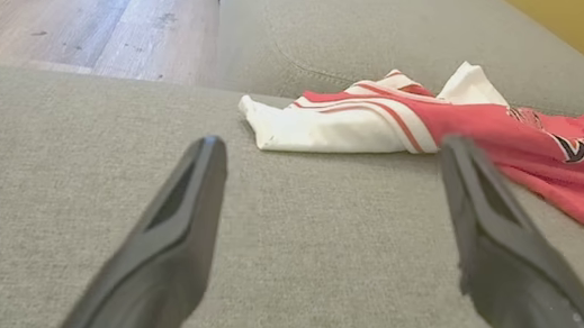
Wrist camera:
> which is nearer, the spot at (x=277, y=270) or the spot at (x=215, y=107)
the spot at (x=277, y=270)
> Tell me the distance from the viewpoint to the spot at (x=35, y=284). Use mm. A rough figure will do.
roughly 222 millimeters
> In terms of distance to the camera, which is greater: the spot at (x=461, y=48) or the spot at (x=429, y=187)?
the spot at (x=461, y=48)
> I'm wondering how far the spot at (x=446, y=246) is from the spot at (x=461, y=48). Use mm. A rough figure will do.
roughly 461 millimeters
